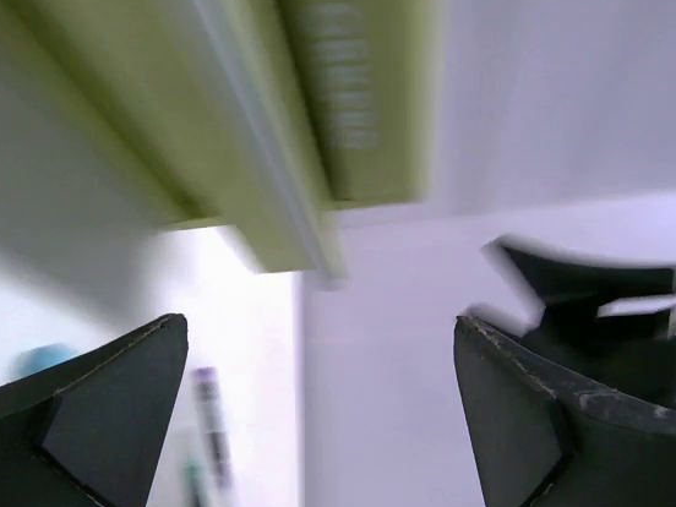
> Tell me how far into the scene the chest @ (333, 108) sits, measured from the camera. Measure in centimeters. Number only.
27.4
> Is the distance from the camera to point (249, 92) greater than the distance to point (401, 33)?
No.
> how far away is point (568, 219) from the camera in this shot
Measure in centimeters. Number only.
93.2
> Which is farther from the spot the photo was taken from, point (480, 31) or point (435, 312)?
point (435, 312)
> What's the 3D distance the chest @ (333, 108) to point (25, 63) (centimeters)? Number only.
15.7
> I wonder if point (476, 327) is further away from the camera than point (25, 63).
No.
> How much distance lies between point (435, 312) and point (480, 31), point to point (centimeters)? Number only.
48.8
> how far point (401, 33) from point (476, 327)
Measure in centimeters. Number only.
16.3
